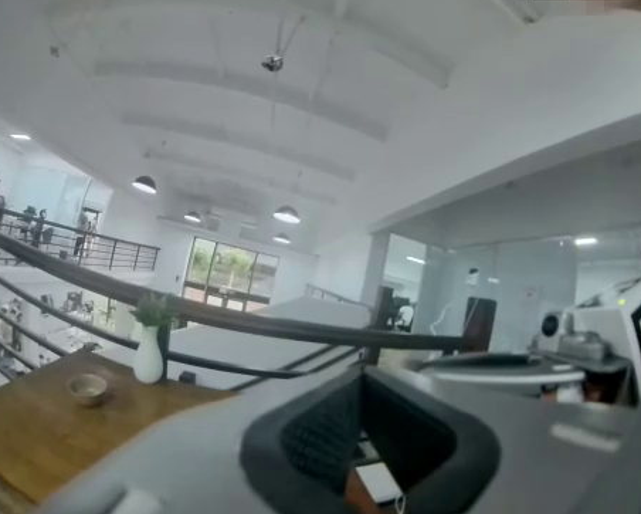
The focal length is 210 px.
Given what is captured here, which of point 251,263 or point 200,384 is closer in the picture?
point 200,384

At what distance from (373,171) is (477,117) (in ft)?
7.367

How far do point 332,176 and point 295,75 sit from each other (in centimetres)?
244.9

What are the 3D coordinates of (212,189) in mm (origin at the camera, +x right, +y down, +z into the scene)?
(-3461, -2110, 6440)

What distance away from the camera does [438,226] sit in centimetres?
384.5

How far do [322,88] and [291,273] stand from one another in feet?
16.797

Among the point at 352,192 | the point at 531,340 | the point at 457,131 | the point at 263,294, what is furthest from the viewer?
the point at 263,294

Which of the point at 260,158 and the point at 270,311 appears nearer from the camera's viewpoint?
the point at 270,311

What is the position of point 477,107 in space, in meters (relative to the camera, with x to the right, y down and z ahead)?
(1.293, -1.321, 1.321)

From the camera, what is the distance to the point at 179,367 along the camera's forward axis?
207.5 cm

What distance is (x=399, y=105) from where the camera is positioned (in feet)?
8.522

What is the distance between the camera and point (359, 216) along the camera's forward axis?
146.75 inches

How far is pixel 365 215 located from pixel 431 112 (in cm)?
182.3

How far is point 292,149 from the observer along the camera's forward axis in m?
4.355

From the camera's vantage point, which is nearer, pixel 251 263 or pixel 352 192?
pixel 352 192

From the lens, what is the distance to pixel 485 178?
1.258 metres

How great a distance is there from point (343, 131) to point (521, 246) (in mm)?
3503

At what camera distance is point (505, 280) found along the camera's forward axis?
2.583 m

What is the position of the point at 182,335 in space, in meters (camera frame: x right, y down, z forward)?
(-1.545, 0.848, 2.142)

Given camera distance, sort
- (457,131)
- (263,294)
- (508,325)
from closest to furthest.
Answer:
(457,131), (508,325), (263,294)

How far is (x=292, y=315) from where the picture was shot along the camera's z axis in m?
2.374

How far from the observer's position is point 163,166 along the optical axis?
5.248m

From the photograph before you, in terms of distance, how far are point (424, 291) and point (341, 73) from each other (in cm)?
396.3
